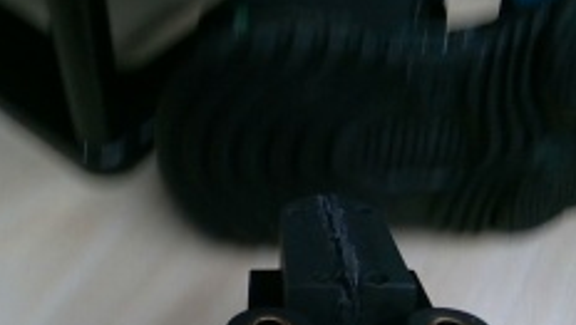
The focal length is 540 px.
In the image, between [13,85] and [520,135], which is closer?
[520,135]

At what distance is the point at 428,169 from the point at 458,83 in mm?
30

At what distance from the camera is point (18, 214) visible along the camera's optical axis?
0.184 m

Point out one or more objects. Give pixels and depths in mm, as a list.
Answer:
- rack (78,43): 153 mm

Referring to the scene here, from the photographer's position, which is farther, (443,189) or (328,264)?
(443,189)

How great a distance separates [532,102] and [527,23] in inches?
1.01

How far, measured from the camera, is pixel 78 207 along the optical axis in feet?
0.622

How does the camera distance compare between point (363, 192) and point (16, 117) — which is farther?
point (16, 117)

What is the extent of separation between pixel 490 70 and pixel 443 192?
4.4cm

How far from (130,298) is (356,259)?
4.39 inches

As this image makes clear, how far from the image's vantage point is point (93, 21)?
150mm

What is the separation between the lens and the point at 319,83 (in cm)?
16.2

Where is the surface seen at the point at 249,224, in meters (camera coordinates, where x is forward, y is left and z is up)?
(0.182, 0.013, -0.021)

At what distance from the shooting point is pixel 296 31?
6.19 inches

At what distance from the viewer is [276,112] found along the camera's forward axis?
0.540ft

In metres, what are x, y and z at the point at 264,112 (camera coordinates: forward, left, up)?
(0.164, 0.007, 0.015)

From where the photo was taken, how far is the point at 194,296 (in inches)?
6.95

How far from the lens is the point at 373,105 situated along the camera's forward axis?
167 mm
